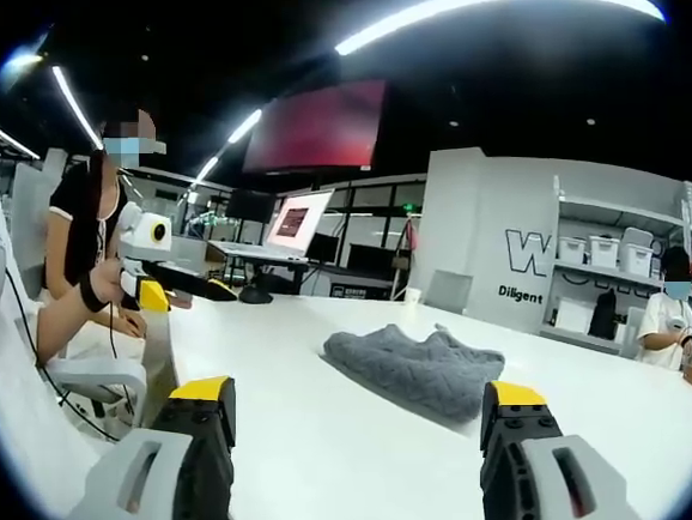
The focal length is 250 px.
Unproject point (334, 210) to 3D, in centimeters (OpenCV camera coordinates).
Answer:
(-23.5, -102.7, 517.2)

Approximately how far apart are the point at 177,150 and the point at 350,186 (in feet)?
13.316

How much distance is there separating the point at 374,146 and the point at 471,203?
2306 millimetres

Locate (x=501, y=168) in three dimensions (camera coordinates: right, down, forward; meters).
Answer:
(1.864, -1.129, 2.509)

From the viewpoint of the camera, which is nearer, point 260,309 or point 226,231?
point 260,309

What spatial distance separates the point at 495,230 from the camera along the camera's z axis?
2511mm

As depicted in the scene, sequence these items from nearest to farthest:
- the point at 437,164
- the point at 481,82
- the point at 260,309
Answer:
the point at 260,309
the point at 481,82
the point at 437,164

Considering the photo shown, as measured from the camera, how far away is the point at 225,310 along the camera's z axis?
0.491 meters

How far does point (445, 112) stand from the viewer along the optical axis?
86.89 inches

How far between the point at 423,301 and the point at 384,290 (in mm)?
498

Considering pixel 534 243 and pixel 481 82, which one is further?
pixel 534 243

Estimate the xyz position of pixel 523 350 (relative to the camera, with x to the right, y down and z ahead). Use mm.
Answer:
(529, 266, 584)

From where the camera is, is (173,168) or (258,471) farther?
(173,168)

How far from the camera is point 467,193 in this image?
8.522ft

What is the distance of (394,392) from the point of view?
27.8 cm

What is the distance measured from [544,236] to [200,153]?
6153 millimetres

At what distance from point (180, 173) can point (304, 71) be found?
4.517 metres

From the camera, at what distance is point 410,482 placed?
13.4 centimetres

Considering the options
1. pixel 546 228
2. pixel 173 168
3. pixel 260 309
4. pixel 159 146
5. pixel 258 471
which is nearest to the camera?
pixel 258 471

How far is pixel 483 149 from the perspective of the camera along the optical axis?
257.0cm

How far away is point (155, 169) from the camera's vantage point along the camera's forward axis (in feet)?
14.919

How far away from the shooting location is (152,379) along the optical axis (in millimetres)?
187

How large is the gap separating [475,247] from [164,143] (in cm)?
578.9
